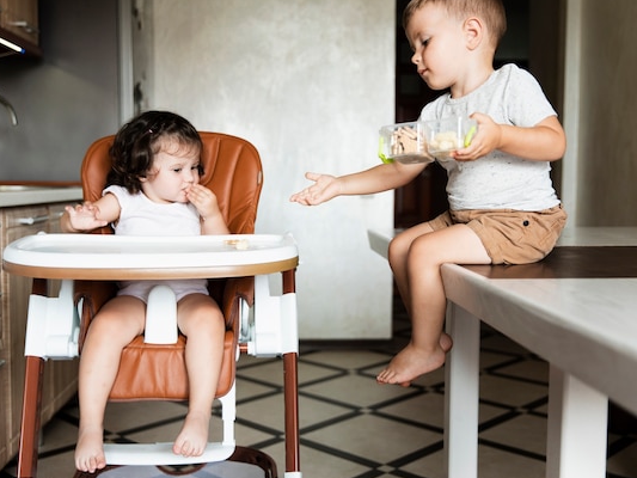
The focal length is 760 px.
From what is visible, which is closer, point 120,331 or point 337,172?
point 120,331

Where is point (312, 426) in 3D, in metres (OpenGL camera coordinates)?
(-0.02, -0.69, -2.78)

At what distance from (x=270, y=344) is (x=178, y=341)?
209 millimetres

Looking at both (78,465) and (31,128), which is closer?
(78,465)

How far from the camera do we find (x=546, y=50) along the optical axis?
4672mm

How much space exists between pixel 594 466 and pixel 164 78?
3247mm

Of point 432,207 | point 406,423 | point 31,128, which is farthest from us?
point 432,207

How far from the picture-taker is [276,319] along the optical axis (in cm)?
172

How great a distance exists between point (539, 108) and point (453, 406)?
72cm

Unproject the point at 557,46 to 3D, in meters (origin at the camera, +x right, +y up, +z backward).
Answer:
(1.37, 1.11, -4.37)

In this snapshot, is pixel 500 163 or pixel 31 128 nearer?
pixel 500 163

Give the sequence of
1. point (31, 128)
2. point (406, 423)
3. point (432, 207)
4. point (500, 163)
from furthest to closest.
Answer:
point (432, 207) → point (31, 128) → point (406, 423) → point (500, 163)

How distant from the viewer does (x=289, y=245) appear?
5.12 feet

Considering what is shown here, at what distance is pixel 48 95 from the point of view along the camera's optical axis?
133 inches

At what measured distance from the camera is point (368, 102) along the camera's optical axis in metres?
3.93

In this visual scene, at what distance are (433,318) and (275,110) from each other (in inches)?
107

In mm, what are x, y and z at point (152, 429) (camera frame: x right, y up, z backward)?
(-604, -693, -2741)

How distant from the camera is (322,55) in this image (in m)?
3.91

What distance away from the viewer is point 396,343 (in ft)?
13.7

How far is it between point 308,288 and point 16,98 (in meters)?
1.70

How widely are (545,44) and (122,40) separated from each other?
267 cm

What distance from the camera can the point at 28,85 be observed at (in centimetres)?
337

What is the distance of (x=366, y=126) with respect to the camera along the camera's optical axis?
3929 mm
